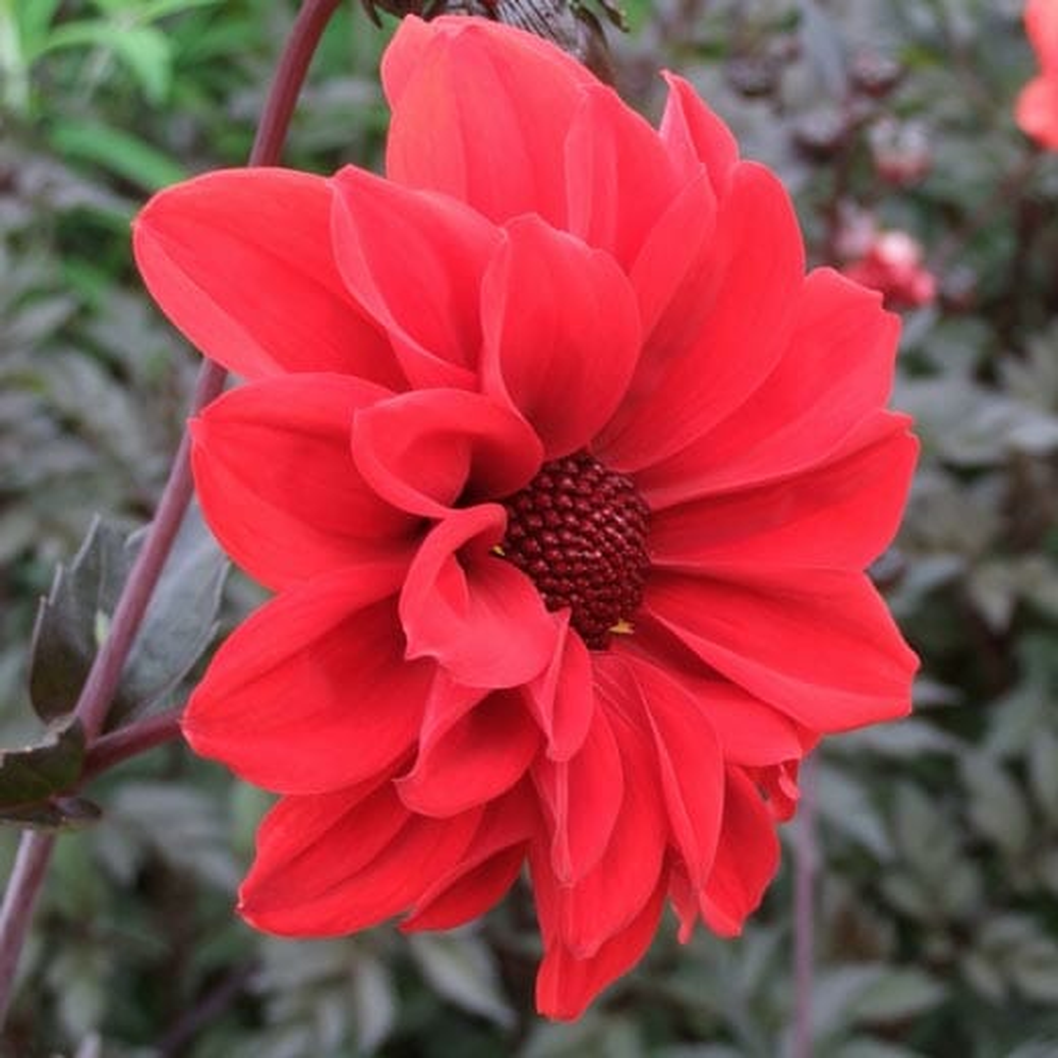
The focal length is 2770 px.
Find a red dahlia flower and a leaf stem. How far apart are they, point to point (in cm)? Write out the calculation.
Red dahlia flower: at (536, 507), depth ≈ 27.8 cm
Leaf stem: at (131, 741), depth ≈ 28.4 cm
Gap across the image ≈ 4.8 cm
Depth gap = 28.4 - 27.8 = 0.6 cm
Straight-line distance = √(gap across the image² + depth gap²) = √(4.8² + 0.6²) = 4.8 cm
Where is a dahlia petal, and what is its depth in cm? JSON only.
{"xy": [725, 330], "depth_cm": 27.5}
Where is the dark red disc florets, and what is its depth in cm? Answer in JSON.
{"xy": [580, 542], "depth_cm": 27.1}
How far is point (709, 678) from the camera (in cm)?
28.0
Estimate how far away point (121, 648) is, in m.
0.289
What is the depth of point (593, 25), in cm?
28.1
